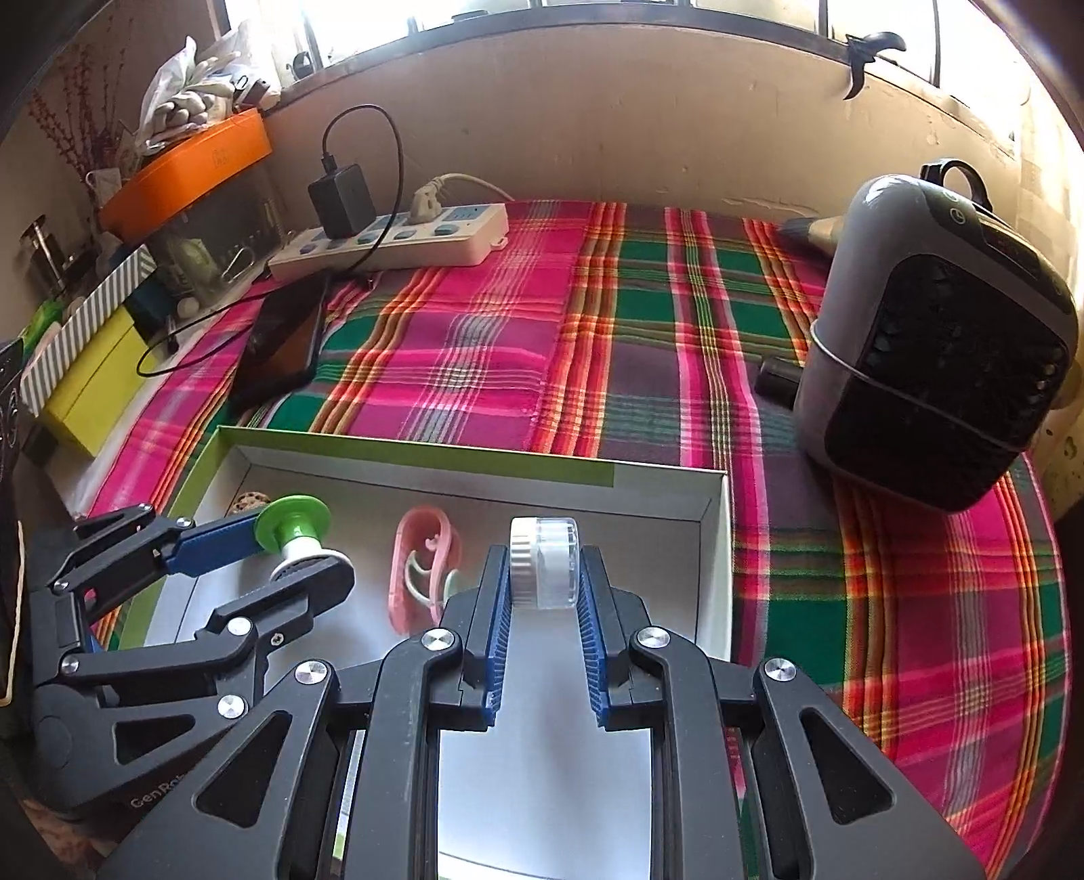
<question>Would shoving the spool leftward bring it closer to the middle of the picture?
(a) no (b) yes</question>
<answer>a</answer>
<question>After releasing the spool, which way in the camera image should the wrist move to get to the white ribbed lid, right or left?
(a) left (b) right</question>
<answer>b</answer>
